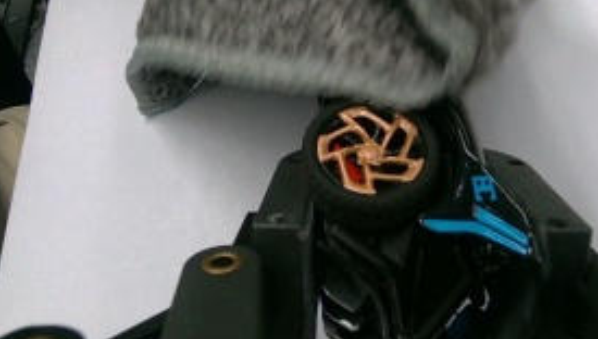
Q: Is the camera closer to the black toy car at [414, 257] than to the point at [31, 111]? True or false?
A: true
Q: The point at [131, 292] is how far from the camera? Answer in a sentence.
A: It's about 139 millimetres away.
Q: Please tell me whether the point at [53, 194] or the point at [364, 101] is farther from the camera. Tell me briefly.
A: The point at [53, 194], by depth.
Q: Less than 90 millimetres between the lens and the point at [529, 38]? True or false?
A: false
